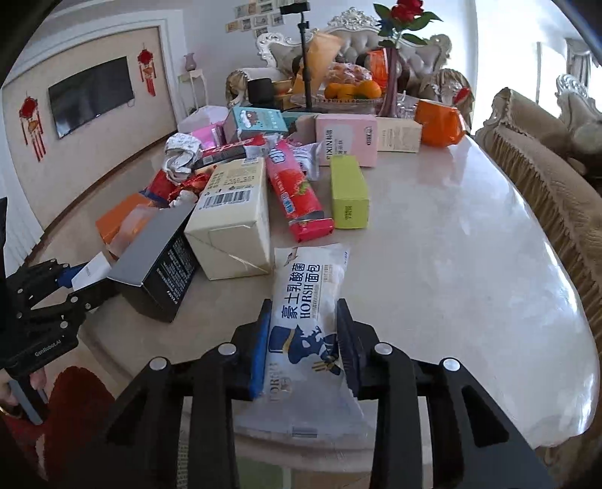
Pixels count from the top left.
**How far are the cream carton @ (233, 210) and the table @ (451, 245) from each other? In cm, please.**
16.9

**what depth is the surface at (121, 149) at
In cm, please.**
213.2

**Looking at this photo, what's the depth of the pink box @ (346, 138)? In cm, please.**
25.1

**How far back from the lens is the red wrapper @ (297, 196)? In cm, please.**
17.6

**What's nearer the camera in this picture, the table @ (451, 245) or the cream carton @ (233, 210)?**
cream carton

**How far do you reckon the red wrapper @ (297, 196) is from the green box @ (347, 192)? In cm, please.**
4.0

